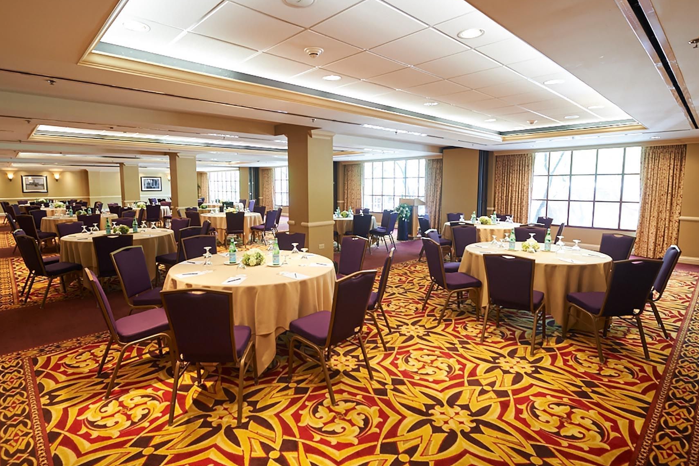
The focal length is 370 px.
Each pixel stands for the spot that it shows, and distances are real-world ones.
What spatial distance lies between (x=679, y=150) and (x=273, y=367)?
32.6 ft

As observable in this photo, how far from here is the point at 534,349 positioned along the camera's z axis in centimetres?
382

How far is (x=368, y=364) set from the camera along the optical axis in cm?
319

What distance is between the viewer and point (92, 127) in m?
7.01

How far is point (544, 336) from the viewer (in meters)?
4.06

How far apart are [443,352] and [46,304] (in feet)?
17.3

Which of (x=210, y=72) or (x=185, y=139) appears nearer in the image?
(x=210, y=72)

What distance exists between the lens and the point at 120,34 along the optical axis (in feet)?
10.4

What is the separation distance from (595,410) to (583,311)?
4.67 ft

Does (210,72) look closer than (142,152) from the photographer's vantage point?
Yes

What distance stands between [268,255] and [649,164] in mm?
9337

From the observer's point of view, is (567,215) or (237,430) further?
(567,215)

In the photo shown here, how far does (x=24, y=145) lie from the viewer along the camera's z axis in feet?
29.6

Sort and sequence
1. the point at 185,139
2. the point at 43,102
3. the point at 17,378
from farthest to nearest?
the point at 185,139 → the point at 43,102 → the point at 17,378

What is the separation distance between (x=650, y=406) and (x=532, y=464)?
131cm

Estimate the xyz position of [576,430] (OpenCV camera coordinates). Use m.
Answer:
(1.52, 1.33, 2.61)

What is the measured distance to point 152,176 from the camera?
22.3m

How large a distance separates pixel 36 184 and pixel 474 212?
21.9m

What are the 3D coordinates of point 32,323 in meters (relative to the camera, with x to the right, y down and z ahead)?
(-3.77, 1.07, 4.35)

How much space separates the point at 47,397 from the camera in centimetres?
285

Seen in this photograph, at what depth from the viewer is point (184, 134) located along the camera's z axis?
7.96 m

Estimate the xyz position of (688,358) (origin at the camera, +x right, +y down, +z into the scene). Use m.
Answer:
(3.21, 1.18, 3.69)

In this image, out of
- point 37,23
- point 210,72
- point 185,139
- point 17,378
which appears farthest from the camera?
point 185,139
